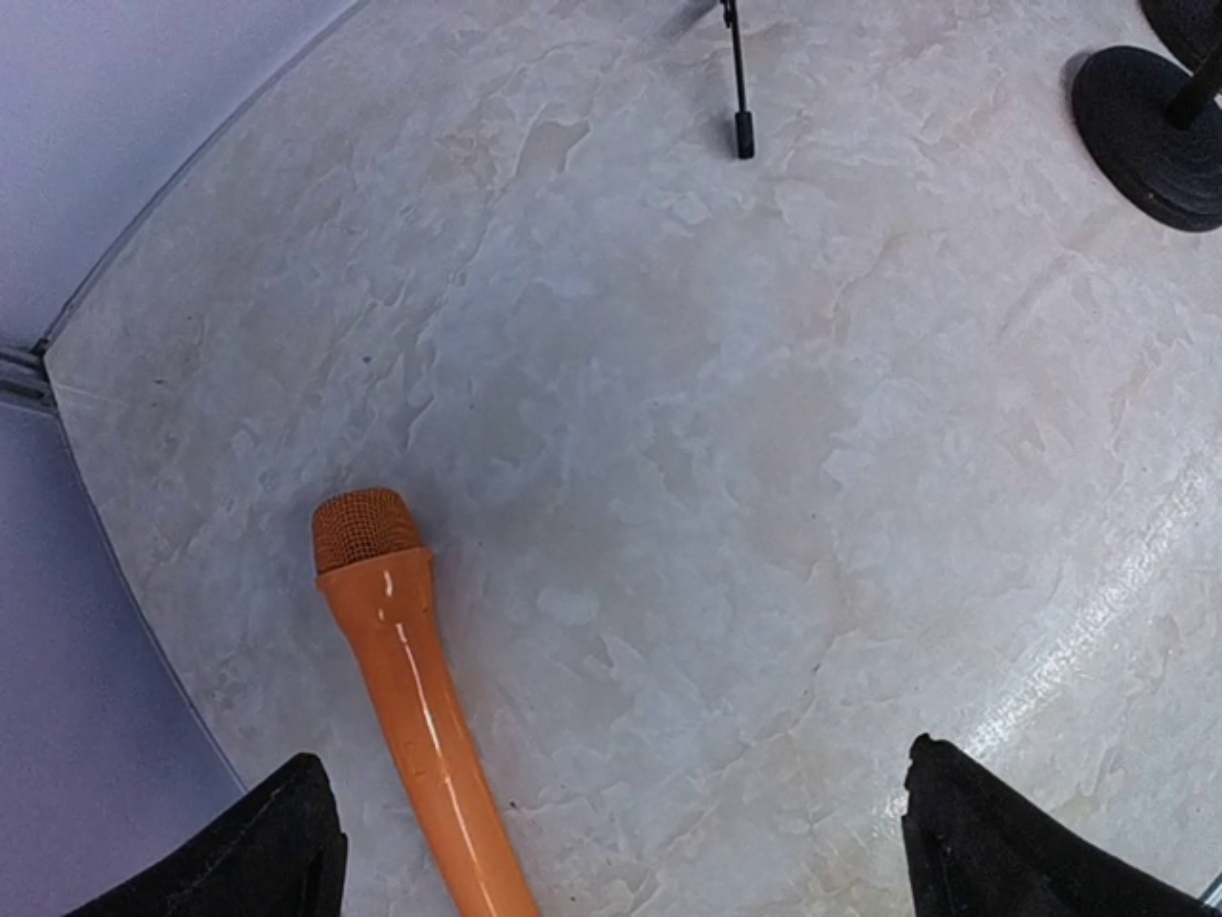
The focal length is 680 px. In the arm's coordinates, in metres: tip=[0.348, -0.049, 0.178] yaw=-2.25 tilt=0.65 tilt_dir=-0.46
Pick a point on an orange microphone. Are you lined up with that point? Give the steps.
Orange microphone: pixel (371, 554)
Going straight down, the gripper lands at: (692, 658)
Gap right in the image ≈ -0.115 m
Gap up in the image ≈ 0.042 m
Image right, in the arm's axes = (cos(yaw), sin(yaw)) = (cos(-2.25), sin(-2.25)) = (-0.628, -0.778)
Image up, in the arm's axes = (-sin(yaw), cos(yaw)) = (0.778, -0.628)
Move = gap right × image right + gap up × image up = -0.115 × (-0.628, -0.778) + 0.042 × (0.778, -0.628) = (0.105, 0.063) m
Target = tip + move = (0.348, -0.049) + (0.105, 0.063) = (0.453, 0.014) m
Length of the move = √(0.105² + 0.063²) = 0.122 m
Lined up (within 0.02 m)? 0.122 ≥ 0.02, so no
